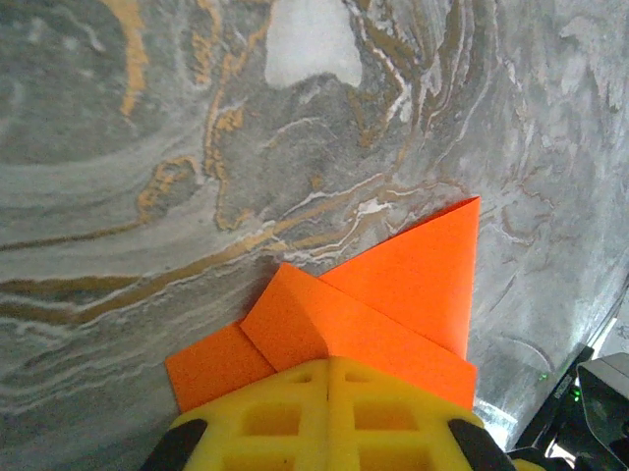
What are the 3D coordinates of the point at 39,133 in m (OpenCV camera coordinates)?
(-0.030, -0.011, 0.042)

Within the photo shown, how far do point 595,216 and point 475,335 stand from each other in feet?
0.53

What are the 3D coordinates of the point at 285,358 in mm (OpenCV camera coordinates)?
(-7, 25, 78)

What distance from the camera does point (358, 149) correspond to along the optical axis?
0.08 metres

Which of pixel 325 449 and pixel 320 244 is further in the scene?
pixel 320 244

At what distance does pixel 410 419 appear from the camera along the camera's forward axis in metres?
0.07

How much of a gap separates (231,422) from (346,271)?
0.04 metres

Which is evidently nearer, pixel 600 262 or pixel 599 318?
pixel 600 262

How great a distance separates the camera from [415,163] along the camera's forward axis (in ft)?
0.30

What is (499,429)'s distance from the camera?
263mm

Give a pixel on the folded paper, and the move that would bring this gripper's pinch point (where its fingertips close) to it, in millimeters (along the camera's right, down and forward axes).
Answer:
[393,295], offset (18, -20, 5)

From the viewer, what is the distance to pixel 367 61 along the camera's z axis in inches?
2.80

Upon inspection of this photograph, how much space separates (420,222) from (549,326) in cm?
22.4

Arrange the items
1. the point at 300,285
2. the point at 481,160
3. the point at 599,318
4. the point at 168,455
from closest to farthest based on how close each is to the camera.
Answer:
the point at 168,455 → the point at 300,285 → the point at 481,160 → the point at 599,318

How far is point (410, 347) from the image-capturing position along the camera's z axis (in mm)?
104

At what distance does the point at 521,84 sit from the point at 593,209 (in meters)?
0.17

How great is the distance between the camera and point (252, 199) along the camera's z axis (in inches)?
2.49

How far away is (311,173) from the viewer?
0.07 metres
